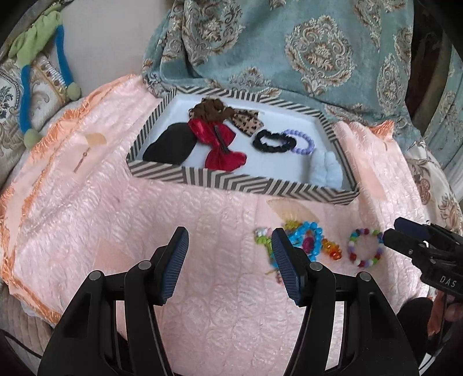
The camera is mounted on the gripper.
Measure longest side of the black scrunchie at (290, 143). Report lengths in centimetres.
6.7
Give the 3D distance separating the striped-rimmed box at (140, 169) and the black scrunchie at (290, 143). Report lengths in centimetres.
22.9
Which one is farther, camera-wise: the striped-rimmed box at (140, 169) or the red bow at (214, 133)?
red bow
Give me the range from the camera to the black scrunchie at (290, 143). Report lengths in centimetres.
27.6
distance from camera to the pink quilt at (111, 222)? Report lengths in centimetres.
17.7
